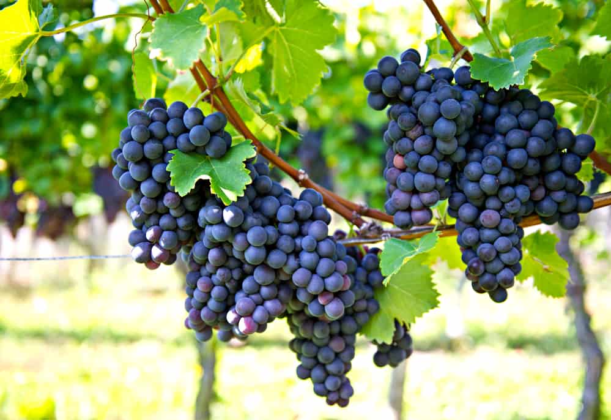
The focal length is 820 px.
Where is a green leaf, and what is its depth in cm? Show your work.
Location: (213, 171)
Edge pixels: (170, 173), (247, 170)
Apparent span = √((247 − 170)² + (173 − 170)²) = 77 px
Actual span ≈ 5.4 cm
Distance = focal length × actual span ÷ apparent span = 820 × 5.4 ÷ 77 = 57.5 cm
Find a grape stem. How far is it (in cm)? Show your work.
Location: (93, 20)
Edge pixels: (39, 33), (153, 18)
Apparent span = √((153 − 39)² + (33 − 18)²) = 115 px
Actual span ≈ 8.2 cm
Distance = focal length × actual span ÷ apparent span = 820 × 8.2 ÷ 115 = 58.5 cm
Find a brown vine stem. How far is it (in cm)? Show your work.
Location: (268, 152)
Edge pixels: (195, 66), (360, 226)
Apparent span = √((360 − 195)² + (226 − 66)²) = 230 px
Actual span ≈ 17.9 cm
Distance = focal length × actual span ÷ apparent span = 820 × 17.9 ÷ 230 = 63.8 cm
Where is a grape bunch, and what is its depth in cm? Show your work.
Location: (476, 161)
Edge pixels: (378, 65), (575, 227)
Apparent span = √((575 − 378)² + (227 − 65)²) = 255 px
Actual span ≈ 18.6 cm
Distance = focal length × actual span ÷ apparent span = 820 × 18.6 ÷ 255 = 59.8 cm
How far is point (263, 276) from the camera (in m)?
0.59
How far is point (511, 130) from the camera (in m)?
0.59
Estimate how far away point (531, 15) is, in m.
0.68
